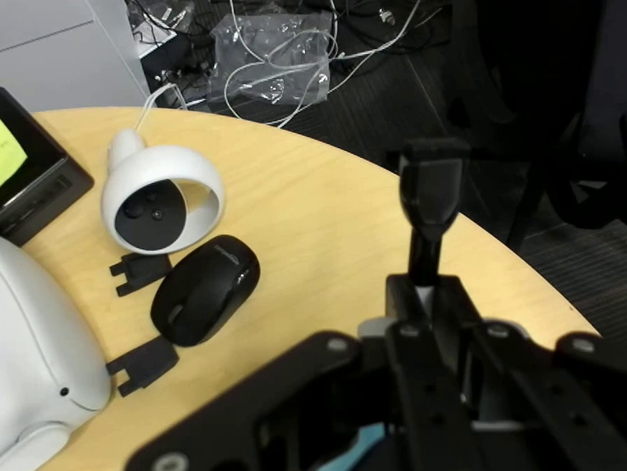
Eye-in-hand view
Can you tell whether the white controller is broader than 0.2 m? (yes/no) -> No
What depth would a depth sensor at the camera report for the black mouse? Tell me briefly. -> About 0.387 m from the camera.
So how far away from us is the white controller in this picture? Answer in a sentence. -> I'd estimate 0.422 m.
